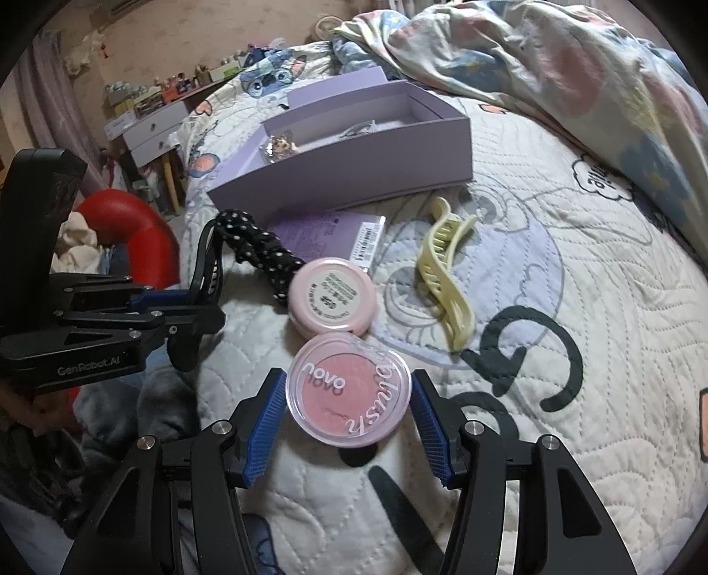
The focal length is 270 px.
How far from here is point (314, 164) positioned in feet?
0.607

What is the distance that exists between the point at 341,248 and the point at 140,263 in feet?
2.355

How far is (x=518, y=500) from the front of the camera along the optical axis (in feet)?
0.264

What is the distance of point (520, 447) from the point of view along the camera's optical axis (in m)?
0.065

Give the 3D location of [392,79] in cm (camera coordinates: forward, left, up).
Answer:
(52.1, -11.2, 57.2)

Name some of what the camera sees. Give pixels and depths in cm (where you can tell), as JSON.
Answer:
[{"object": "bed", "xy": [553, 283], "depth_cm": 14.6}, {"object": "purple printed card", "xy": [328, 235], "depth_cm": 18.9}, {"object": "round pink case", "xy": [332, 294], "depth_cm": 14.6}, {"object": "clear-lidded pink blush compact", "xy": [348, 389]}]

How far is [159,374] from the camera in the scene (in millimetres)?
213

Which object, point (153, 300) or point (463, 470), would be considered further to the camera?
point (153, 300)

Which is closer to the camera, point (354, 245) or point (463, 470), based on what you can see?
point (463, 470)

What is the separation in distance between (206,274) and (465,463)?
0.175 m

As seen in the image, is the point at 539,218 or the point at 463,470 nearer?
the point at 463,470

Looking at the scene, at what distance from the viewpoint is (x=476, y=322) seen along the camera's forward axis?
5.74 inches

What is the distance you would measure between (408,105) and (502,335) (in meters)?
0.351

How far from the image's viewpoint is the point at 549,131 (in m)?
0.248

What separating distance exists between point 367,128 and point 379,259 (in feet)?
0.779

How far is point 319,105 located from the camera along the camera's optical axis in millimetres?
314

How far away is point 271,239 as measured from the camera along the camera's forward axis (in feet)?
0.558

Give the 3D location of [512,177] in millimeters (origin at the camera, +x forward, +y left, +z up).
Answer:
(207, -156, 120)
